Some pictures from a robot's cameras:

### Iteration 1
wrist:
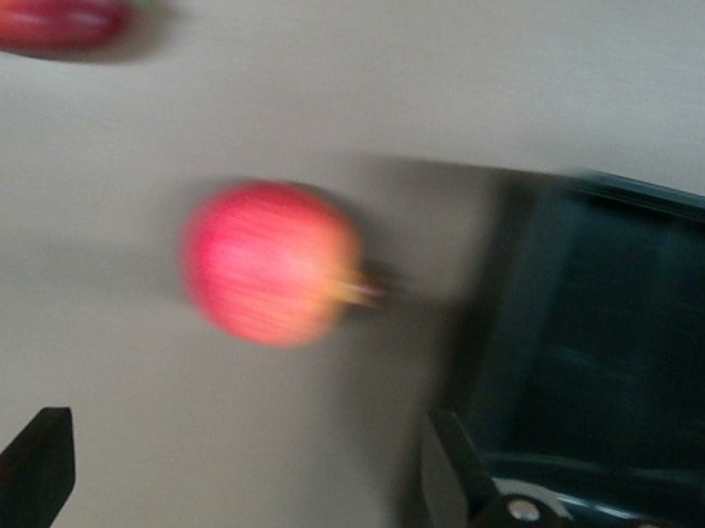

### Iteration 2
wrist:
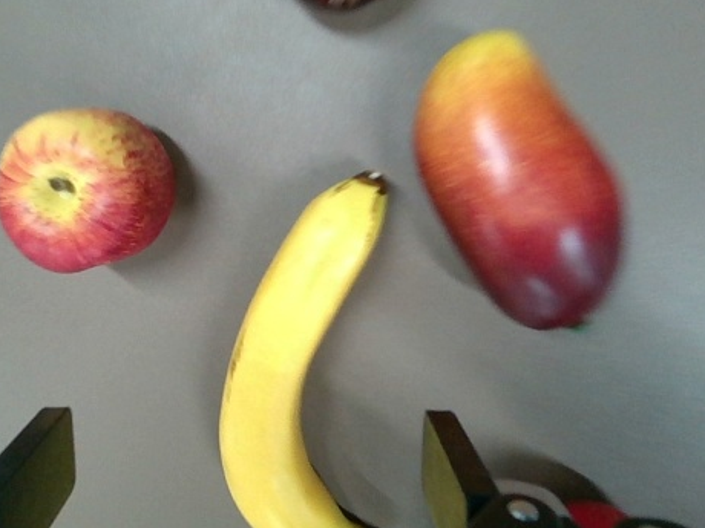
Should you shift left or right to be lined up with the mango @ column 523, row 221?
right
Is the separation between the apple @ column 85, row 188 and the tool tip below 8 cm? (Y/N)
N.
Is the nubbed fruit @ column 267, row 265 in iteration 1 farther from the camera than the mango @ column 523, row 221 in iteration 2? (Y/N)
Y.
